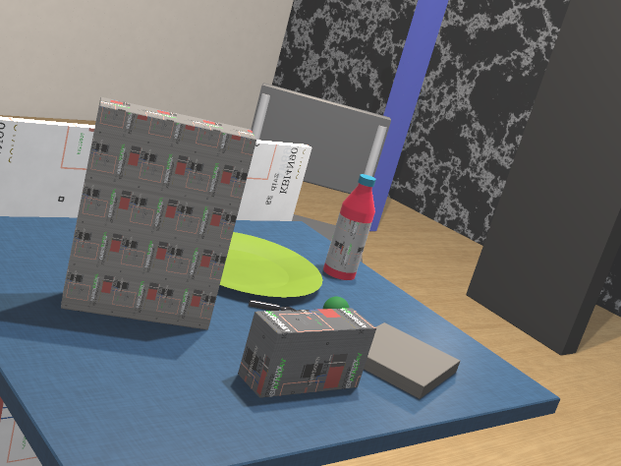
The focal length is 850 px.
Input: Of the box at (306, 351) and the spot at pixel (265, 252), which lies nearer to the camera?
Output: the box at (306, 351)
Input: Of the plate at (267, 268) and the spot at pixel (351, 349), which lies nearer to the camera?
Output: the spot at pixel (351, 349)
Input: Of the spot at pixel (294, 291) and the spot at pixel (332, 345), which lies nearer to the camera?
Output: the spot at pixel (332, 345)
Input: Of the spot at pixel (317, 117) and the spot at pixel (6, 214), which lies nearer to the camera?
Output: the spot at pixel (6, 214)
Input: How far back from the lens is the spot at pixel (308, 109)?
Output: 8.8 feet
